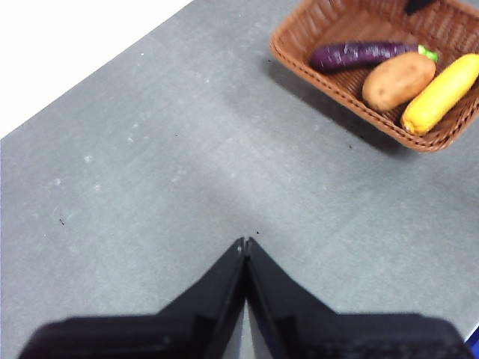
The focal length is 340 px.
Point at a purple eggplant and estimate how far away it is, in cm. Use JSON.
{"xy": [346, 55], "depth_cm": 53.5}
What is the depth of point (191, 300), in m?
0.084
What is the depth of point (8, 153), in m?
0.675
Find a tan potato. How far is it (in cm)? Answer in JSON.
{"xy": [398, 80], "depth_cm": 47.7}
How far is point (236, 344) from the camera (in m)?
0.104
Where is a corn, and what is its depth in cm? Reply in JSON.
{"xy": [426, 110], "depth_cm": 43.5}
